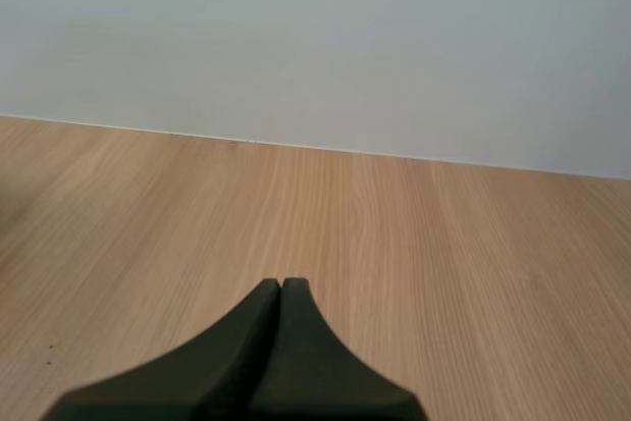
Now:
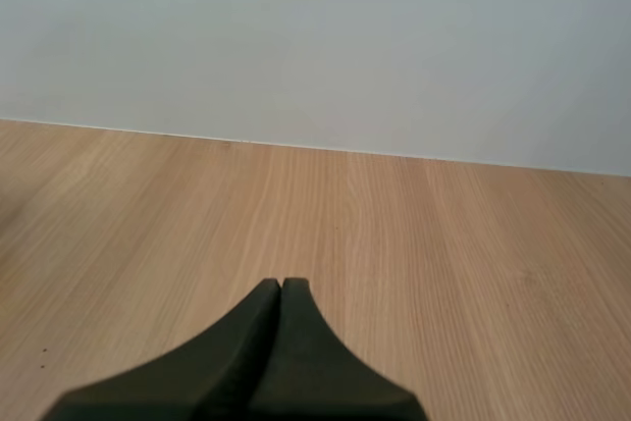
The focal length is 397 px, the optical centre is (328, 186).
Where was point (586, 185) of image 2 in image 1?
[592, 188]
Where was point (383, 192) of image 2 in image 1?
[388, 193]
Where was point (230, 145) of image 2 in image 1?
[236, 144]
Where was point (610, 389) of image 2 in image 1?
[615, 395]
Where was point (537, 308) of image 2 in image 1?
[542, 311]
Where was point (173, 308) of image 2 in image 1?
[178, 306]
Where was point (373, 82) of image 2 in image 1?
[379, 83]
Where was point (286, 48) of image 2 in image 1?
[293, 48]
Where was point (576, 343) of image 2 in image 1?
[581, 347]
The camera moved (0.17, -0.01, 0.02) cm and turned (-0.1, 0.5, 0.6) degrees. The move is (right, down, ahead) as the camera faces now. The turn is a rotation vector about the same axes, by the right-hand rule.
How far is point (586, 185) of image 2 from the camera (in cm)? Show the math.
In image 1: (592, 188)
Lens distortion: small
With the camera's turn undone = (592, 188) rotated by (0.1, -0.5, -0.6) degrees = (587, 185)
Shift in x = 587 − 586 = 1 px, too small to triangulate
Depth by eye ≈ 42.0 cm
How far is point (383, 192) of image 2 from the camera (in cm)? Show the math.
In image 1: (388, 193)
Lens distortion: small
With the camera's turn undone = (388, 193) rotated by (0.1, -0.5, -0.6) degrees = (385, 192)
Shift in x = 385 − 383 = 2 px, too small to triangulate
Depth by eye ≈ 38.0 cm
